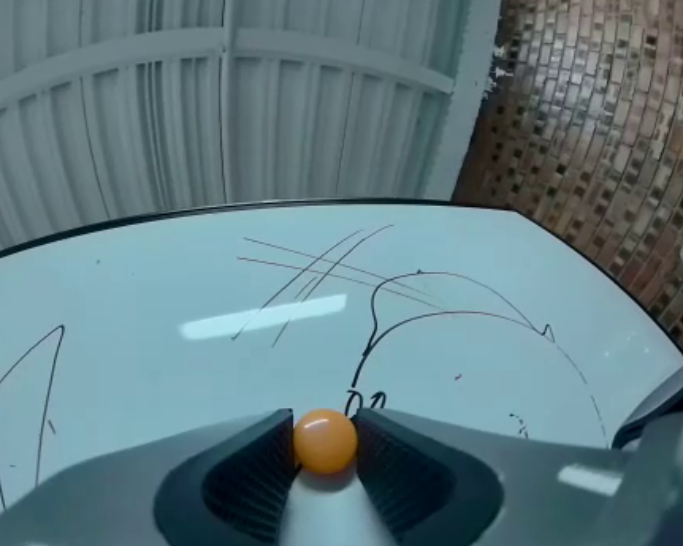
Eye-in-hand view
| estimated 3D distance, the spot at pixel (127,195) to the spot at pixel (371,385) | 162.7 cm |
| extra camera distance the spot at pixel (406,95) compared to the spot at pixel (409,222) | 101.7 cm |
| viewer distance to the spot at pixel (209,86) | 95.6 cm |
| the spot at pixel (371,385) depth | 13.4 cm |
| distance from camera to the spot at pixel (127,195) | 104.6 cm |
